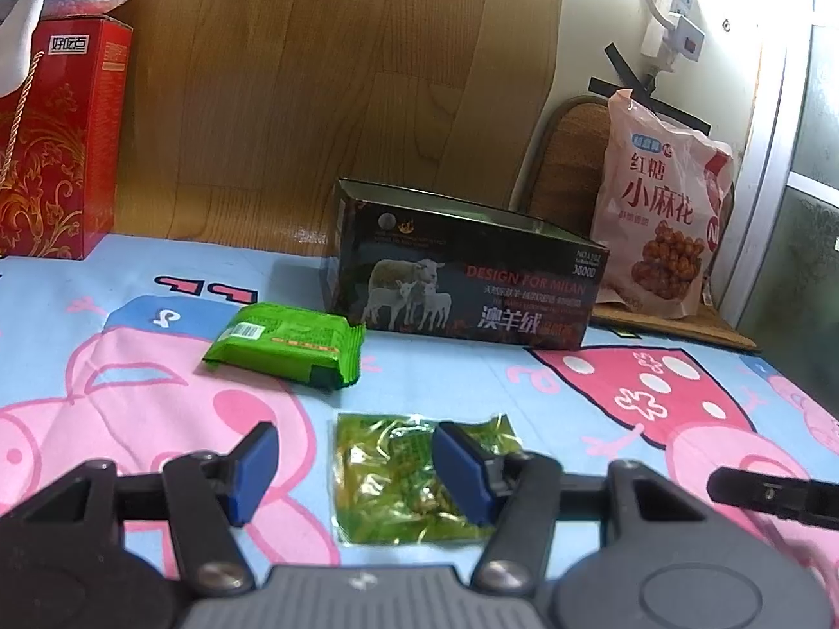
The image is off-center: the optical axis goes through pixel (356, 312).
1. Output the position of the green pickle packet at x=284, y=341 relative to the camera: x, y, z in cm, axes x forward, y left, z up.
(24.1, 3.9, -1.1)
